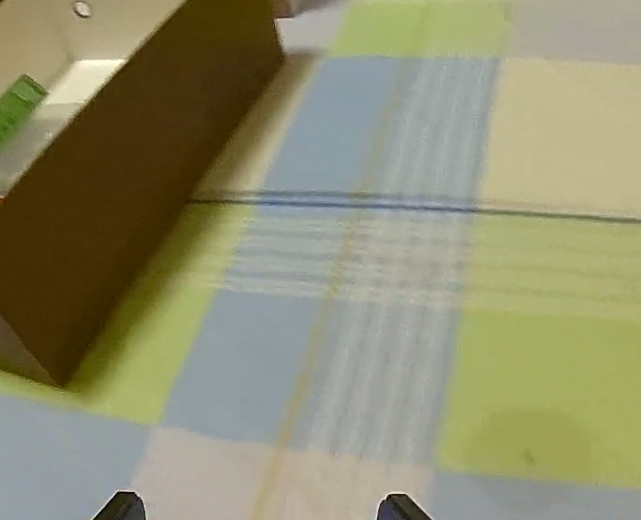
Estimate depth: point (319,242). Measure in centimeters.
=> 42.2
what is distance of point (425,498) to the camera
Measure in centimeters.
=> 29.6
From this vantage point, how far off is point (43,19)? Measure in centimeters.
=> 60.6
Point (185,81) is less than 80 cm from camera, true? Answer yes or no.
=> yes
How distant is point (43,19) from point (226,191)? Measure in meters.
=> 0.303
